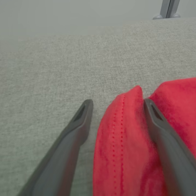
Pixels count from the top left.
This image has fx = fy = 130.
distance from camera to the surface at (19,80)	6 inches
depth of the surface at (162,94)	4 inches
camera depth of the surface at (168,76)	4 inches
lens-to-surface at (176,101) distance	4 inches
depth margin the surface at (122,79) over the surface at (146,174)	2 inches
distance camera to the surface at (109,125)	3 inches
